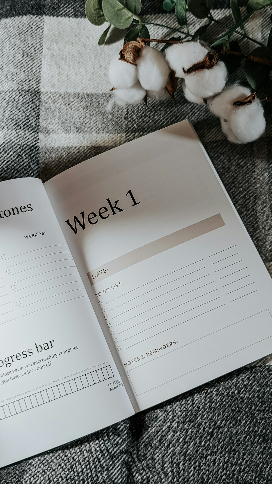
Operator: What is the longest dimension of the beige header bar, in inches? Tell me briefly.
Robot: My estimate is 5.0in.
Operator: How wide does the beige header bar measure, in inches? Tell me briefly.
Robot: Somewhere near 0.4in.
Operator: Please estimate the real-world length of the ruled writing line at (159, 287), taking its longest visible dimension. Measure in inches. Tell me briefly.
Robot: Roughly 3.6in.
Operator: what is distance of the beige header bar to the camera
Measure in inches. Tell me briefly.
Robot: Somewhere near 15.4in.
